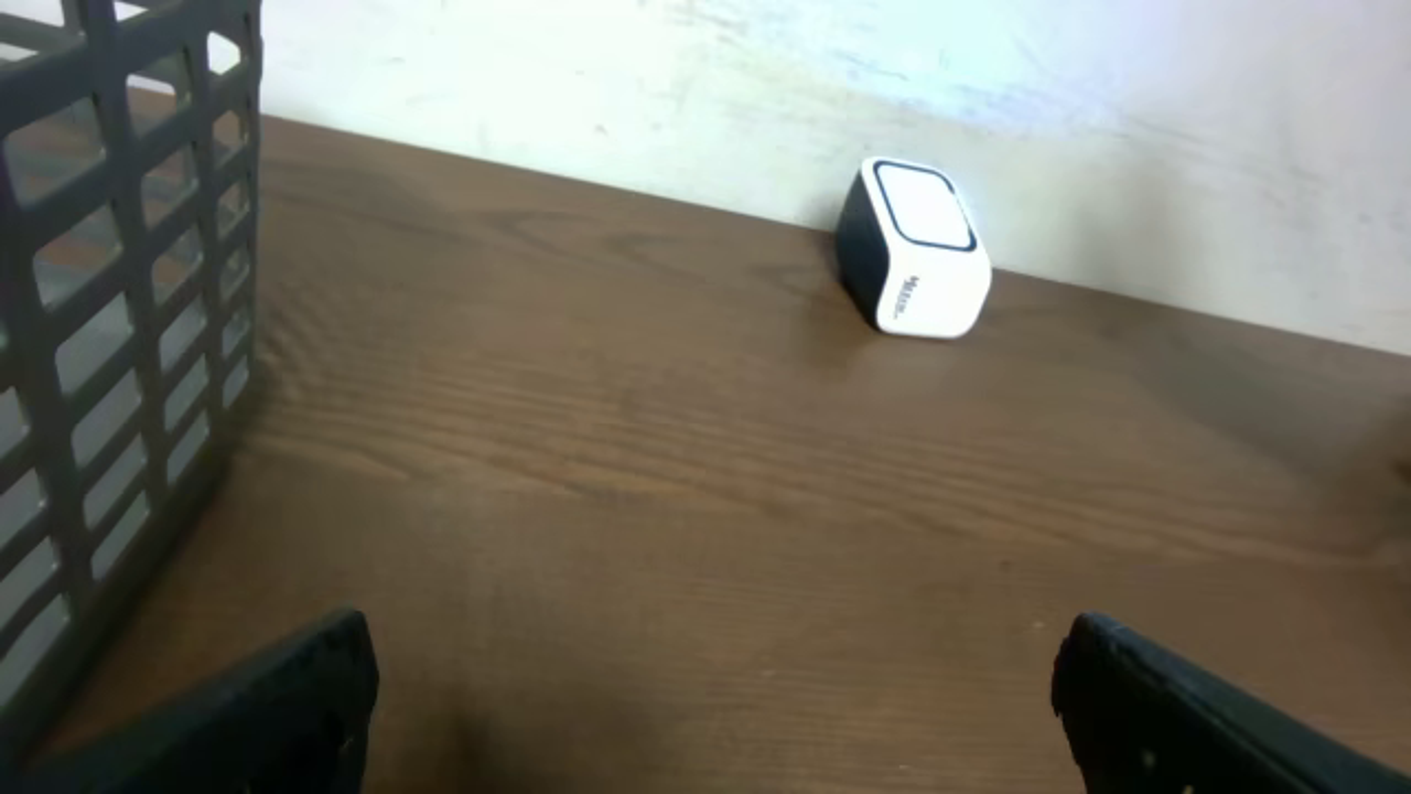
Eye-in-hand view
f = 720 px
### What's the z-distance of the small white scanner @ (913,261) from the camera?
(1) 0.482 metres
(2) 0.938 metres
(1)

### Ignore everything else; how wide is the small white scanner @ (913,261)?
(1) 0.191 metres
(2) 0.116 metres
(2)

